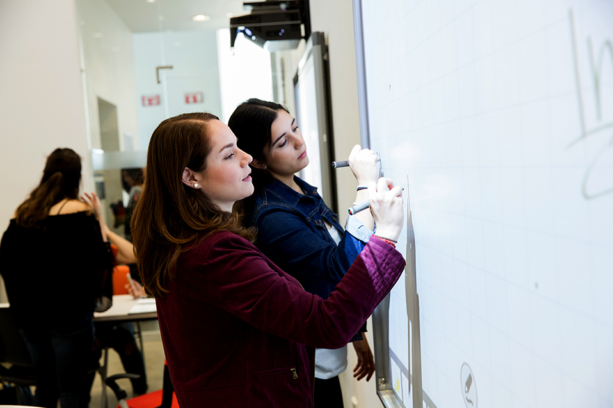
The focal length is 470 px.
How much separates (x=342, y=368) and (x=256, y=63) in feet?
9.15

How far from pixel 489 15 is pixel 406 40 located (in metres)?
0.28

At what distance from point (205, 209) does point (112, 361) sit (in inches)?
142

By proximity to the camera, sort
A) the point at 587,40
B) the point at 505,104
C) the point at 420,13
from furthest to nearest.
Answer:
the point at 420,13 → the point at 505,104 → the point at 587,40

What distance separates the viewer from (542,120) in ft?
1.40

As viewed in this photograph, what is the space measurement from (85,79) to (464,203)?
386 centimetres

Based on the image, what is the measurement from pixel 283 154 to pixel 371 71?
32cm

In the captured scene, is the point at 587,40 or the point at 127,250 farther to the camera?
the point at 127,250

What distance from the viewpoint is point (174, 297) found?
903 millimetres

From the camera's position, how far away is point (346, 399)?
93.5 inches

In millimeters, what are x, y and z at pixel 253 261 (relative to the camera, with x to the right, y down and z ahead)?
(-94, 101, 831)

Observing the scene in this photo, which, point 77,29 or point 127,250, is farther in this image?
point 77,29

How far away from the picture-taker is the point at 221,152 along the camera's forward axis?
953 mm

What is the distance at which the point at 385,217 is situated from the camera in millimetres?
841

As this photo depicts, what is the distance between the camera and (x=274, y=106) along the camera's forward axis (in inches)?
49.0

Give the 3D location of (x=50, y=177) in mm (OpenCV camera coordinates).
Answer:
(-1244, -128, 2275)

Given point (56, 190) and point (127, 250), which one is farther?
point (127, 250)

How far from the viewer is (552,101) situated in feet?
1.34

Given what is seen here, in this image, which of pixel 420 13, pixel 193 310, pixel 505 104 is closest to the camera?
pixel 505 104

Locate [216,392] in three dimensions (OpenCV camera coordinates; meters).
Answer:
(-0.18, 0.37, 0.92)

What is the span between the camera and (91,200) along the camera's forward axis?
2549 mm

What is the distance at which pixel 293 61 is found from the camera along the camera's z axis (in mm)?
3391

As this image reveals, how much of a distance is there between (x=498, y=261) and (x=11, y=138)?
4.19 meters
